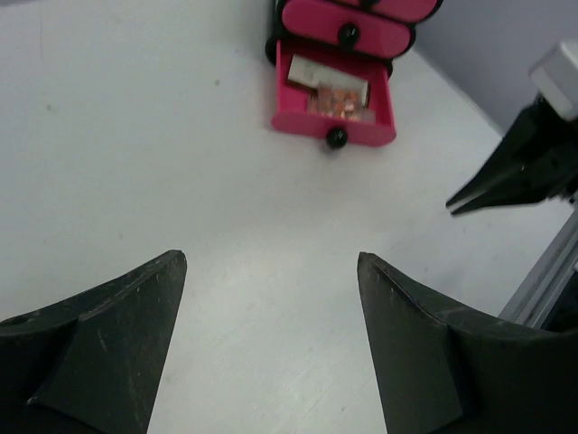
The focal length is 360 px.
Question: From this vantage point, how far off is the spot at pixel (135,333)? Roughly is fine. Tell me briefly.
Answer: Somewhere near 103 millimeters.

Question: Could you figure out which of the spot at pixel (400,117) and the open pink plastic drawer at (302,127) is farther away? Answer in a sentence.
Answer: The spot at pixel (400,117) is further away.

Question: Can you see whether the tan-pink eyeshadow palette at (340,99) or the spot at pixel (71,230) is farther from the camera? Tell me briefly.
Answer: Probably the tan-pink eyeshadow palette at (340,99).

Question: If I drew a straight line from the open pink plastic drawer at (302,127) to the tan-pink eyeshadow palette at (340,99), how long would it be? Roughly is fine. Tell me briefly.
Answer: approx 80 millimeters

Question: What depth would a depth sensor at the camera report for the spot at pixel (63,29)? Roughly is fine. Tell me briefly.
Answer: Approximately 453 millimeters.

Question: How far is the spot at pixel (535,300) from where the picture was taken? Roughly is fine. Answer in a sentence.
Answer: I'd estimate 485 millimeters.

Question: Using depth, how far is the spot at pixel (63,29) from the spot at pixel (400,117)? Roughly is fine. Answer in a sentence.
Answer: The distance is about 493 millimeters.

Question: How far into the scene is the spot at pixel (85,85), counting from the camera? Roughly is fine. Answer in a sentence.
Answer: It's about 428 millimeters away.

